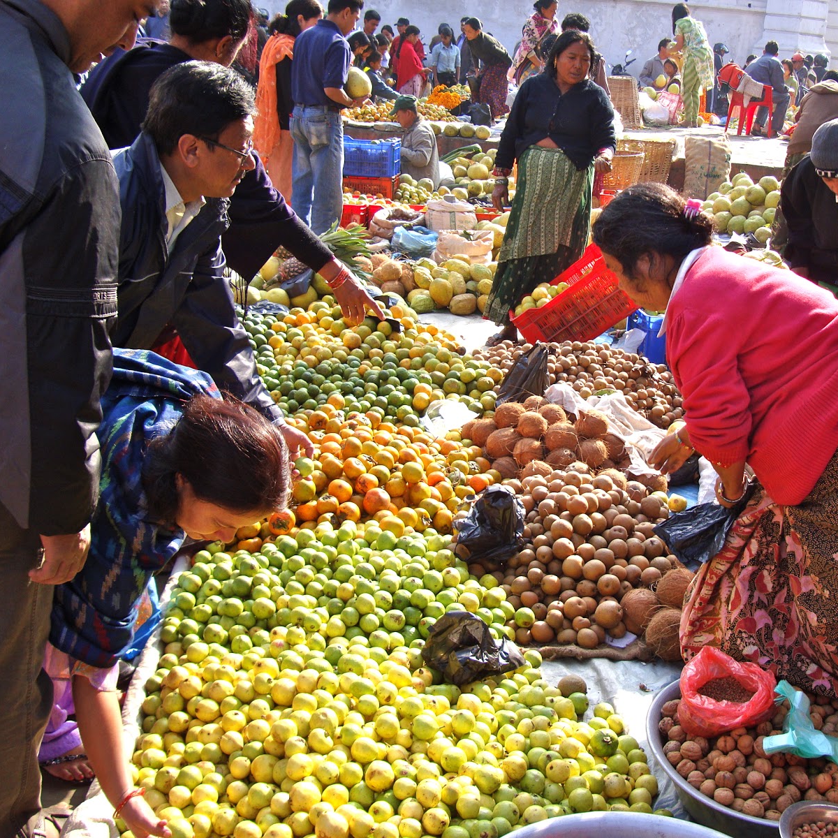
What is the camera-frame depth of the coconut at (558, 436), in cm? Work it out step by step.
Opposite edges: (543, 437), (577, 437)
True span parallel to the image plane ≈ 15.6 cm
Span in the image = 577 − 543 = 34 px
Focal length ≈ 860 px
Depth = focal length × true span ÷ span in the image = 860 × 15.6 ÷ 34 = 394.6 cm
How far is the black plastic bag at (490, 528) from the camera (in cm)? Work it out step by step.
Opposite edges: (497, 484), (497, 563)
True span parallel to the image plane ≈ 30.0 cm
Span in the image = 563 − 484 = 79 px
Depth = focal length × true span ÷ span in the image = 860 × 30.0 ÷ 79 = 326.6 cm
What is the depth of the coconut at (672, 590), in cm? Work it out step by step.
Opposite edges: (679, 567), (665, 605)
True span parallel to the image plane ≈ 14.5 cm
Span in the image = √((679 − 665)² + (605 − 567)²) = 40 px
Depth = focal length × true span ÷ span in the image = 860 × 14.5 ÷ 40 = 311.8 cm
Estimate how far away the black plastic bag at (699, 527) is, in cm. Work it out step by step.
Opposite edges: (671, 551), (756, 482)
True span parallel to the image plane ≈ 33.8 cm
Span in the image = √((756 − 671)² + (551 − 482)²) = 109 px
Depth = focal length × true span ÷ span in the image = 860 × 33.8 ÷ 109 = 266.7 cm
